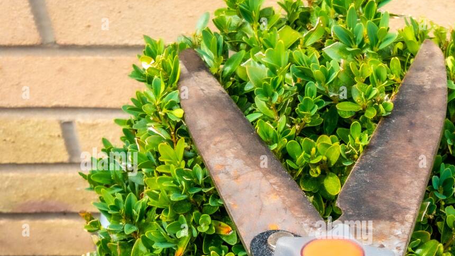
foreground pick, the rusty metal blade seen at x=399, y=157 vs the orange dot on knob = orange dot on knob
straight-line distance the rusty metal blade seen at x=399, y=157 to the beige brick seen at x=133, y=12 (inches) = 13
